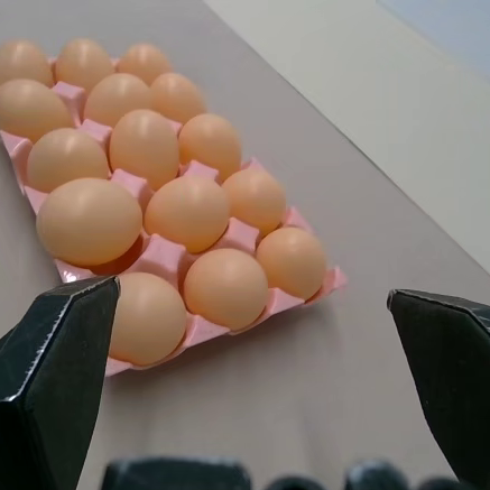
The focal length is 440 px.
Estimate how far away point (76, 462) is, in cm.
7.1
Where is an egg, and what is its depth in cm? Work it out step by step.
Pixel: (89, 221)
Edge pixels: (36, 222), (140, 222)
Apparent size = 140 - 36 = 104 px
Real size ≈ 4.6 cm
Distance from the camera = focal length · real size / apparent size = 440 · 4.6 / 104 = 19.5 cm
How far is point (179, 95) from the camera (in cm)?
29.1
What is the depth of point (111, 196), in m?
0.201
